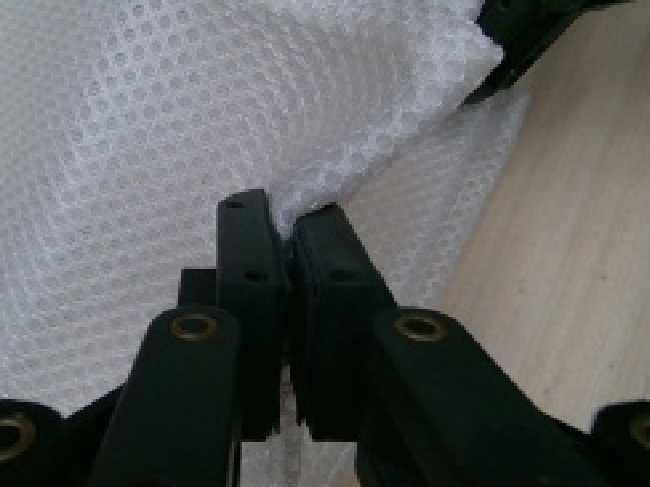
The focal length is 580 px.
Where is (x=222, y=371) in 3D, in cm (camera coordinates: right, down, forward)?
(-1.2, 1.5, 6.5)

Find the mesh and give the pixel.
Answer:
(70, 121)

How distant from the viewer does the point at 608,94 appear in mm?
188

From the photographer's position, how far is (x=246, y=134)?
0.123 m

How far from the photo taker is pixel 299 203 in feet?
0.347

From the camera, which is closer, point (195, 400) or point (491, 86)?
point (195, 400)

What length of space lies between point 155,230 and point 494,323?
94mm

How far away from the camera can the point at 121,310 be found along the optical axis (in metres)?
0.131

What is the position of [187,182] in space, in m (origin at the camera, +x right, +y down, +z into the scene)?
(-0.031, -0.014, 0.126)

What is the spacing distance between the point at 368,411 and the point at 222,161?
0.219 ft

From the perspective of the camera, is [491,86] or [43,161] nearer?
[43,161]

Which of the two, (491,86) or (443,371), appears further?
(491,86)

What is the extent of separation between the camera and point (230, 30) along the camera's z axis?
11.7 centimetres

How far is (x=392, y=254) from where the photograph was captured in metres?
0.155

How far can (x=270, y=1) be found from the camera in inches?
4.41

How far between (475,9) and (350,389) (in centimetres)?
9.0

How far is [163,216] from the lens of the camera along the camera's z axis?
12.8cm
